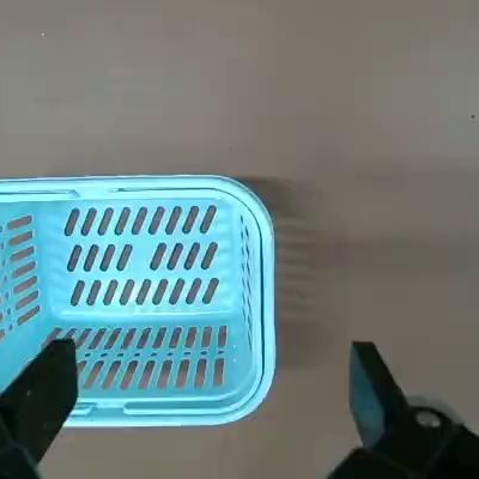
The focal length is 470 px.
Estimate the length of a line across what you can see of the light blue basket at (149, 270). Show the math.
Physical size: about 23.6 cm
Opposite edges: (95, 177), (98, 425)
Apparent size = sqrt((98 - 95)^2 + (425 - 177)^2) = 248 px
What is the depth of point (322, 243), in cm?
59.4
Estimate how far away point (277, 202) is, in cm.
58.8
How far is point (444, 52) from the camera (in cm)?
55.8
